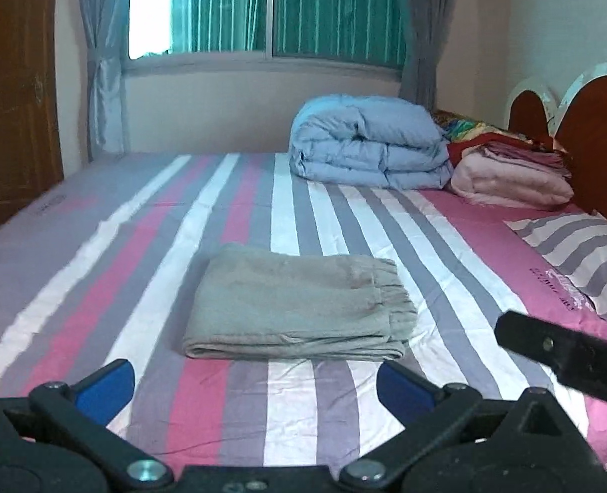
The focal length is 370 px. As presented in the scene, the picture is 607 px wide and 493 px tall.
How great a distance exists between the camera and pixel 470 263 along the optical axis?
750 millimetres

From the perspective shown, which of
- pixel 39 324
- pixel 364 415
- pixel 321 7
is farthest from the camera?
pixel 321 7

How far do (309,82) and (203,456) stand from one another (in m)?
1.983

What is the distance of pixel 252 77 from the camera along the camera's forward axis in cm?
190.4

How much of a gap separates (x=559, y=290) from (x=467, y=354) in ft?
1.326

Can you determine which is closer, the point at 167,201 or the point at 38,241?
the point at 38,241

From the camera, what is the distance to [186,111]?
6.406 ft

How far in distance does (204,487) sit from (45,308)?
588mm

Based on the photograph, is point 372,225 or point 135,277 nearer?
point 135,277

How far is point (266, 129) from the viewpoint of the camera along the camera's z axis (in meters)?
2.021

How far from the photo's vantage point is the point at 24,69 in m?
1.607

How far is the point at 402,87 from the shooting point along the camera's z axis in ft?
6.337

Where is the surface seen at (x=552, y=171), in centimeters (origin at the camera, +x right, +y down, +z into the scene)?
(95.1, -30.3, 114.9)

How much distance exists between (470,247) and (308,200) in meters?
0.458

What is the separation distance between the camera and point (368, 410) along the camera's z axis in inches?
15.22

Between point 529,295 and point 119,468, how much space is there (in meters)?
0.786

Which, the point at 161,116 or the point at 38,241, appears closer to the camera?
the point at 38,241

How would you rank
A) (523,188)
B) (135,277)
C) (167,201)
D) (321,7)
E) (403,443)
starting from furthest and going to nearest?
(321,7)
(523,188)
(167,201)
(135,277)
(403,443)

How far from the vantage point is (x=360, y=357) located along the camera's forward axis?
1.525 feet

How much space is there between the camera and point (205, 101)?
1.942m

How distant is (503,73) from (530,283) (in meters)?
1.549

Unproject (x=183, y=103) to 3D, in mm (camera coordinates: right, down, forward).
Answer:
(-667, -841, 1934)

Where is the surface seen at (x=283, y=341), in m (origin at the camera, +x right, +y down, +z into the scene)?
(-0.024, 0.118, 0.445)
